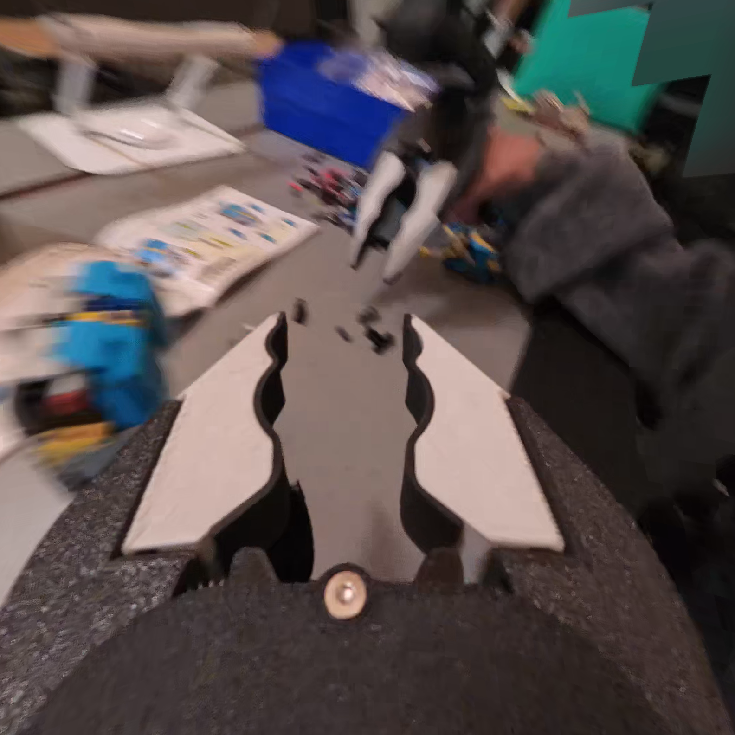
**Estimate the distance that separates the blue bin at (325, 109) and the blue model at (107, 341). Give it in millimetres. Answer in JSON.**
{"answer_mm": 550}

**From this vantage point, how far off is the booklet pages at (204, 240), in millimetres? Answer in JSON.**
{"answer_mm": 350}

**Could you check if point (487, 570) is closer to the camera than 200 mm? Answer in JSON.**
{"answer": true}

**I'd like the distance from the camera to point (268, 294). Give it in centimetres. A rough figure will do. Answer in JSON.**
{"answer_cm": 34}

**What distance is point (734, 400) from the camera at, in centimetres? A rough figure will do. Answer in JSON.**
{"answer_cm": 23}

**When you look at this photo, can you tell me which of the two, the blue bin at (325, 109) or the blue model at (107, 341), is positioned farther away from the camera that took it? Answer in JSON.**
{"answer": "blue bin"}

